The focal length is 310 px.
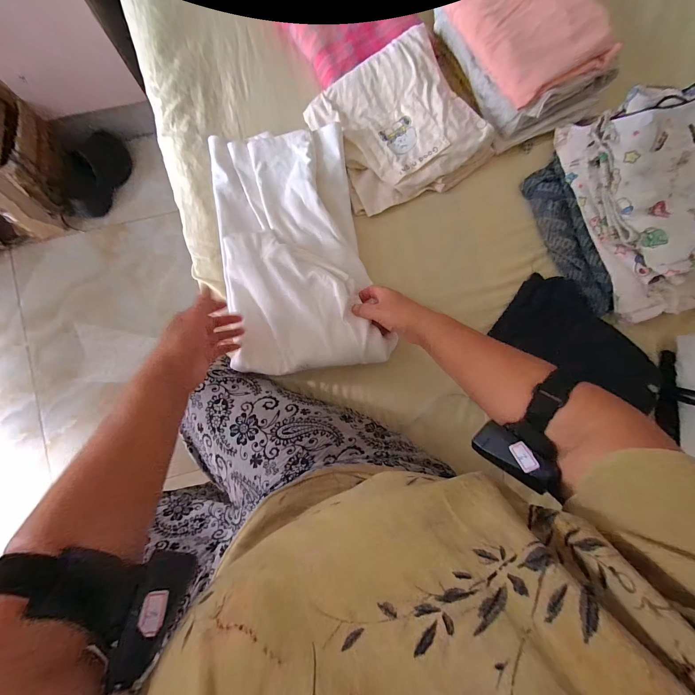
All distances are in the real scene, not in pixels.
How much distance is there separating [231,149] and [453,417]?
56.1 centimetres

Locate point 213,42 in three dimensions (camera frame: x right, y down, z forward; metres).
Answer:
(-0.243, -0.553, 0.569)

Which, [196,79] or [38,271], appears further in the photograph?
[38,271]

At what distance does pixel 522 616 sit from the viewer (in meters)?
0.140

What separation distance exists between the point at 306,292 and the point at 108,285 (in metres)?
0.872

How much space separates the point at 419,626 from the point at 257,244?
48.2cm

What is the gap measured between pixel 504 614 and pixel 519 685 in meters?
0.023

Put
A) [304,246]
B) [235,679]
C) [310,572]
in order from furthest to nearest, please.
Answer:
[304,246] → [310,572] → [235,679]

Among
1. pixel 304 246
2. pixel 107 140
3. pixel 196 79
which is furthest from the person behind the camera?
pixel 107 140

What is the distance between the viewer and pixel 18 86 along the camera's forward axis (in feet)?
2.550

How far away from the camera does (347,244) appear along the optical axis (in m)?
0.507

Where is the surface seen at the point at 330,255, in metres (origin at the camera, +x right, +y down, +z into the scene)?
(-0.027, -0.148, 0.507)

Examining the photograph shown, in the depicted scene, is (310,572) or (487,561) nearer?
(487,561)

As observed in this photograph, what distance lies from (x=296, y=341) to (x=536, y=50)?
21.80 inches

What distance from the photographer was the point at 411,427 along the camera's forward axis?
500 millimetres

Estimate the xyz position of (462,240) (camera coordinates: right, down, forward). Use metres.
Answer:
(0.206, -0.190, 0.558)

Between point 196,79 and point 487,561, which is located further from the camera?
point 196,79

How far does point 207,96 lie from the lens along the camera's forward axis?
1.827 ft

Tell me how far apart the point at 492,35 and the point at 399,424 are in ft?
2.004

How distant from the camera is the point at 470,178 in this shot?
56.6 centimetres

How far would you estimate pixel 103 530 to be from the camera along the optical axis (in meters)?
0.227

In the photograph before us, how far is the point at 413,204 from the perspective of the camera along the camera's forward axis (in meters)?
0.560

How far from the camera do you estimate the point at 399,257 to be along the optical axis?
56.1cm
